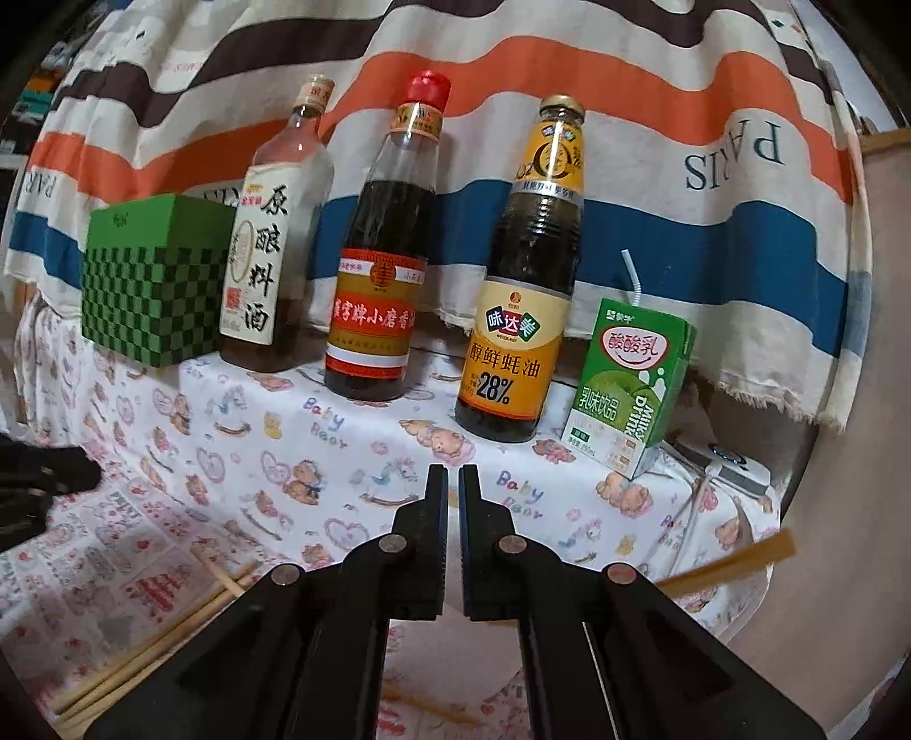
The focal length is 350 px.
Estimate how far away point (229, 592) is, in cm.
18.6
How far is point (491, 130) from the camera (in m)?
0.21
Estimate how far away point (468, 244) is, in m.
0.24
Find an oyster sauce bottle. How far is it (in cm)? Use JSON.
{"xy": [524, 284], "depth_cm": 19.8}
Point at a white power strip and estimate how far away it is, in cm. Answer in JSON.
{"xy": [723, 467], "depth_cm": 21.3}
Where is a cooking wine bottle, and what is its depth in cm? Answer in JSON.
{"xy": [268, 250], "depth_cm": 21.9}
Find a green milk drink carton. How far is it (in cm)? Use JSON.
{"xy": [632, 387], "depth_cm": 20.6}
